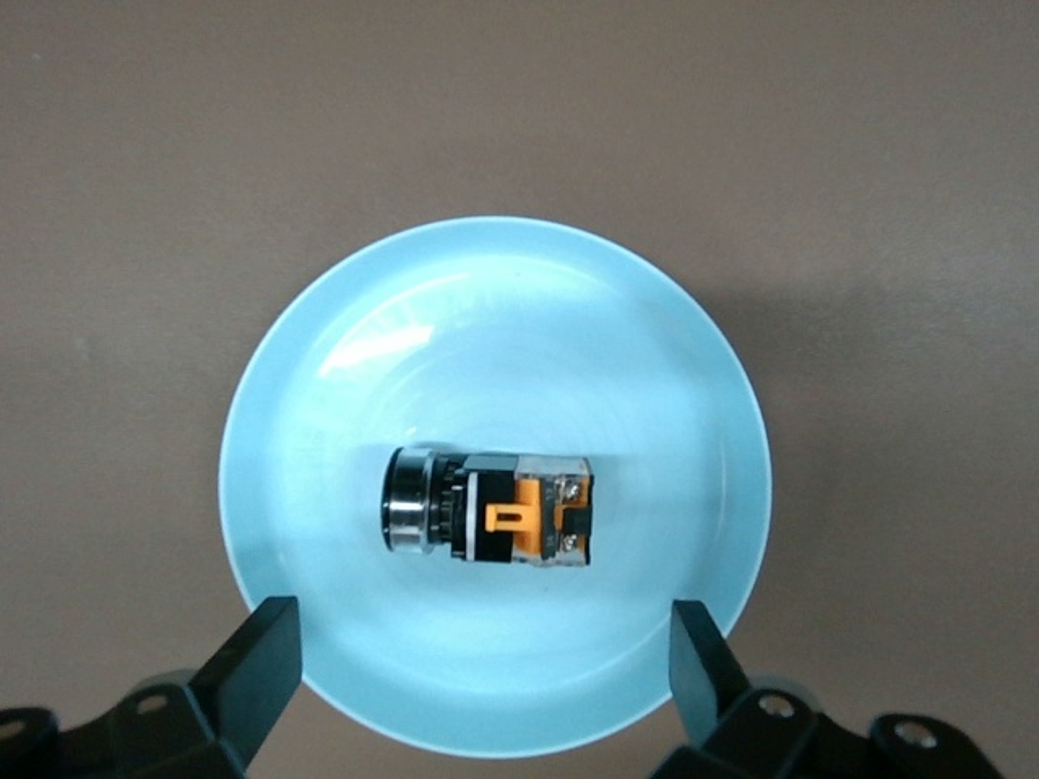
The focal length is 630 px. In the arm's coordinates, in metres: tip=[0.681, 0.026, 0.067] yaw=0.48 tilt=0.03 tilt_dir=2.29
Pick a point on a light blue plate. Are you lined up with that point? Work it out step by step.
Light blue plate: at (499, 333)
Spot straight below the gripper: (497, 557)
Error right in the image ≈ 0.002 m
Error up in the image ≈ 0.080 m
Image right, in the arm's axes = (cos(yaw), sin(yaw)) = (cos(0.48), sin(0.48)) = (0.887, 0.462)
Image up, in the arm's axes = (-sin(yaw), cos(yaw)) = (-0.462, 0.887)
Move = error right × image right + error up × image up = 0.002 × (0.887, 0.462) + 0.080 × (-0.462, 0.887) = (-0.035, 0.072) m
Target = tip + move = (0.681, 0.026) + (-0.035, 0.072) = (0.646, 0.098) m
Length of the move = √((-0.035)² + 0.072²) = 0.080 m
Lined up (within 0.02 m)? 0.080 ≥ 0.02, so no
